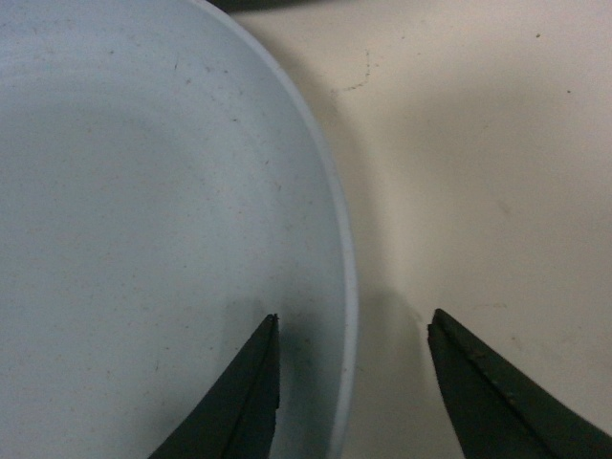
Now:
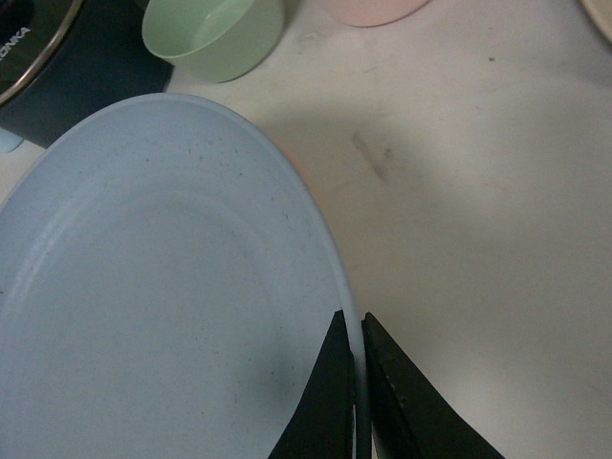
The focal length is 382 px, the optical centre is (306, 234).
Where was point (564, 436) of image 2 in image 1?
out of view
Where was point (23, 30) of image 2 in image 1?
out of view
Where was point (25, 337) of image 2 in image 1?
out of view
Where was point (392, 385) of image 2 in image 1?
on the gripper
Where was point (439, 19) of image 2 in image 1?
out of view
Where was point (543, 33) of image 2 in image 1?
out of view
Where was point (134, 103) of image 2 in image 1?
out of view
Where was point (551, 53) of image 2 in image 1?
out of view
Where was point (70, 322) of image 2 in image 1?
out of view
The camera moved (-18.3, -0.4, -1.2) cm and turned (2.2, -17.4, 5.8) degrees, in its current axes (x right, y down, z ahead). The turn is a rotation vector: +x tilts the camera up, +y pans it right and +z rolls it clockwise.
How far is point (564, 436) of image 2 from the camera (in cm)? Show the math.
In image 1: out of view, so can't triangulate
Depth ≈ 15.5 cm
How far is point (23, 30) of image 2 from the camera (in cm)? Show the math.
In image 1: out of view, so can't triangulate
Depth ≈ 28.8 cm
